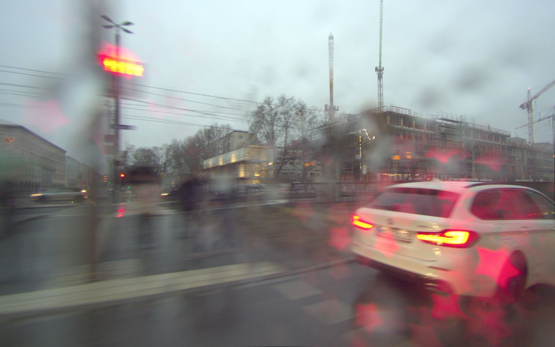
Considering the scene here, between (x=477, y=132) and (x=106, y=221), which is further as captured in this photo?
(x=477, y=132)

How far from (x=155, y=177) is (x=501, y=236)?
6.41 metres

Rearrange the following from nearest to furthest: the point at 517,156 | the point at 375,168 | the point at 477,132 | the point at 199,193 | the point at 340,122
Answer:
the point at 199,193, the point at 477,132, the point at 517,156, the point at 340,122, the point at 375,168

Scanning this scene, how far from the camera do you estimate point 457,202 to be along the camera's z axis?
3.24 metres

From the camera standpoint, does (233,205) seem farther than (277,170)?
No

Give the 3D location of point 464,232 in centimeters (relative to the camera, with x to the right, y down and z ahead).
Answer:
(191, 57, 295)

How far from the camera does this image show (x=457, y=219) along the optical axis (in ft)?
9.84

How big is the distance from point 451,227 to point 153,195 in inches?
219

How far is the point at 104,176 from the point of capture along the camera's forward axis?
73.0 m

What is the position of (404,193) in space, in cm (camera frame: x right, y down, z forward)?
(137, 19, 314)

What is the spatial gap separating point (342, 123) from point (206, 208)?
57516 millimetres

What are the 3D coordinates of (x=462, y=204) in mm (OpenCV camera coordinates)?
(2047, 312, 3192)

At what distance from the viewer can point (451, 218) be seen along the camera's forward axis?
300 cm

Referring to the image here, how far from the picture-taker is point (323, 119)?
66134 mm

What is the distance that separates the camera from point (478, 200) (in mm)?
3230

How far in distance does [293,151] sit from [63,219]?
56.9 m

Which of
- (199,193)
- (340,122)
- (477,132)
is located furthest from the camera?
(340,122)

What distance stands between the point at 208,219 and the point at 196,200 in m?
0.44

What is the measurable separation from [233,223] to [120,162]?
267 cm

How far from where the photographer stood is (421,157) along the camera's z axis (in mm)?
78870

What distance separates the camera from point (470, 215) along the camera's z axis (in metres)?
3.11

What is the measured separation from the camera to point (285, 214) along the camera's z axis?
11.5 m

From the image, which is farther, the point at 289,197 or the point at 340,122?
the point at 340,122
